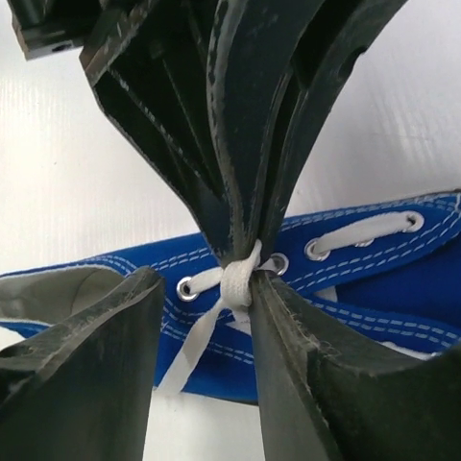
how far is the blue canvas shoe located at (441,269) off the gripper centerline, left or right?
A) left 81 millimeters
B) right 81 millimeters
B) right 81 millimeters

